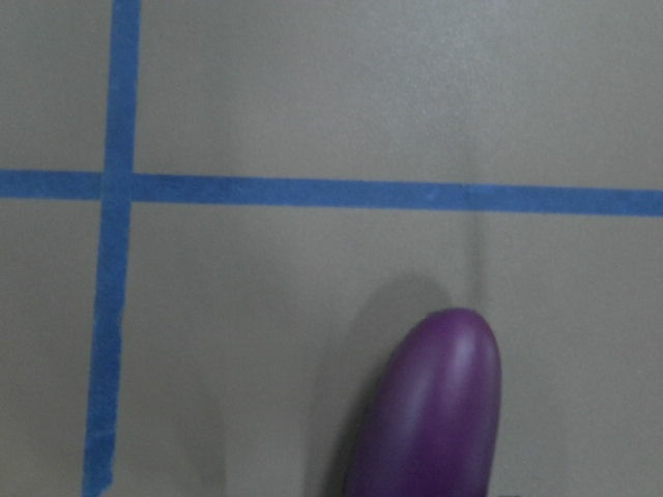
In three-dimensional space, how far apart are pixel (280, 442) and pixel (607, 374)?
116 millimetres
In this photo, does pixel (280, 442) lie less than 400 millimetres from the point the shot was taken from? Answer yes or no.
yes
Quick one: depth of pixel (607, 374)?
168 millimetres
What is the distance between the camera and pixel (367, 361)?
164 millimetres
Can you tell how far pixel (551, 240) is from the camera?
170 millimetres
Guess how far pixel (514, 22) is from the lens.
175 millimetres
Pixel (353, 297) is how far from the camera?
165 millimetres
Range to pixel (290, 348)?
163 millimetres
